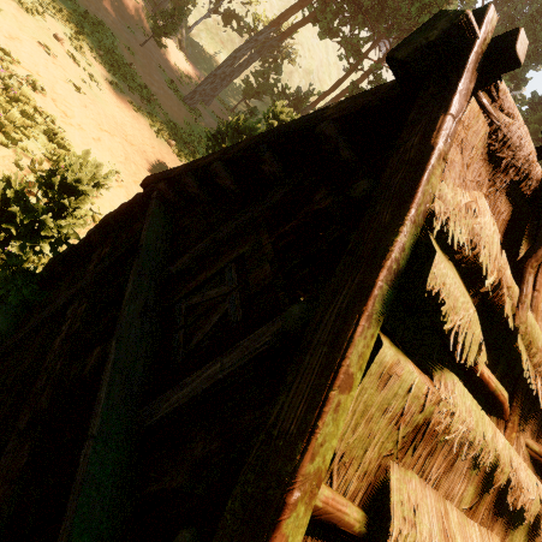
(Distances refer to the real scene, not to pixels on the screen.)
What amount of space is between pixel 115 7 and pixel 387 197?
26855mm

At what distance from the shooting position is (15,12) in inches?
496

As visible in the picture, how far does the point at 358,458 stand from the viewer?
203 cm

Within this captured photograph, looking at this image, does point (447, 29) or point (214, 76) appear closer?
point (447, 29)

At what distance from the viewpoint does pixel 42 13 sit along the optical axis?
14445 mm

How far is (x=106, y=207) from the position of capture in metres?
10.7

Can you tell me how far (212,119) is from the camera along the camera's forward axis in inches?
1128

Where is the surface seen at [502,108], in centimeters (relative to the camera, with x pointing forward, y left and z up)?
(313, -191, 136)

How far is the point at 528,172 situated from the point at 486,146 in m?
0.51

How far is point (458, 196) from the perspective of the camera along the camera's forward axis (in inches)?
104

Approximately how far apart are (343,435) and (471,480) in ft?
3.65

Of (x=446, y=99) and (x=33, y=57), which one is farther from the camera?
(x=33, y=57)

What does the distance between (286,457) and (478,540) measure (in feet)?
5.42

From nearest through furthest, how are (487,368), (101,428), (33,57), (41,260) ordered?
(487,368), (101,428), (41,260), (33,57)

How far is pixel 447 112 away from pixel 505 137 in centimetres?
81

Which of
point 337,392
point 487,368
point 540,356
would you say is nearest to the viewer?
point 337,392

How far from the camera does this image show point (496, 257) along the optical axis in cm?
272

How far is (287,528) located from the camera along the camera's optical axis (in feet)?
5.44

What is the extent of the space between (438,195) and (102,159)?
11767mm

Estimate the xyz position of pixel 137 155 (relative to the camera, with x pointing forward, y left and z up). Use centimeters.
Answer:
(1523, 553, 483)

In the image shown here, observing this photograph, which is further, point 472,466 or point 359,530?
point 472,466

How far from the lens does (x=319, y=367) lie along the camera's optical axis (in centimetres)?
198

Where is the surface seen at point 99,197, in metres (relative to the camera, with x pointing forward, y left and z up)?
(10.52, 4.88, 2.12)
